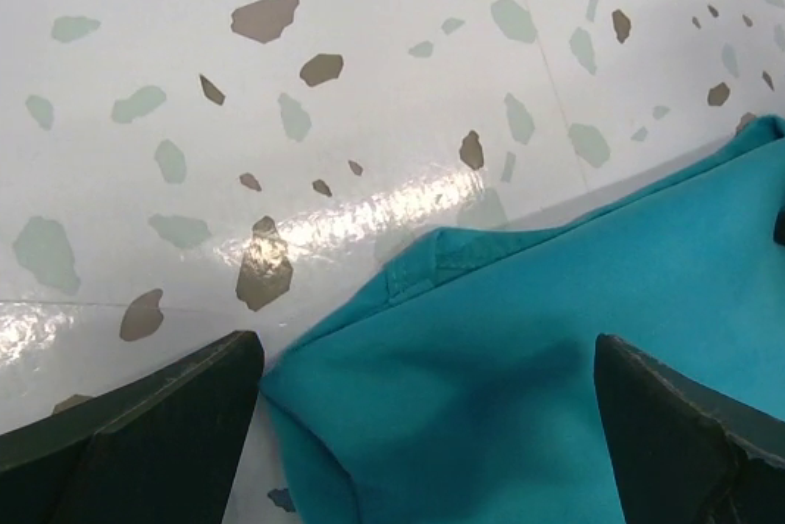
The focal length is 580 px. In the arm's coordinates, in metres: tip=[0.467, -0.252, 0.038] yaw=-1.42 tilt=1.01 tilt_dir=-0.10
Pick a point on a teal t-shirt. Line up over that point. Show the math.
Teal t-shirt: pixel (437, 415)
Where the gripper would land: (416, 345)
Offset right in the image ≈ 0.007 m
Offset up in the image ≈ -0.019 m
Image right, in the arm's axes = (cos(yaw), sin(yaw)) = (cos(-1.42), sin(-1.42)) = (0.150, -0.989)
Image up, in the arm's axes = (-sin(yaw), cos(yaw)) = (0.989, 0.150)
Move = offset right × image right + offset up × image up = 0.007 × (0.150, -0.989) + (-0.019) × (0.989, 0.150) = (-0.018, -0.010) m
New position = tip + move = (0.467, -0.252) + (-0.018, -0.010) = (0.449, -0.262) m
Distance to move = √((-0.018)² + (-0.010)²) = 0.021 m
Lined up before moving (within 0.02 m)? 0.021 ≥ 0.02, so no
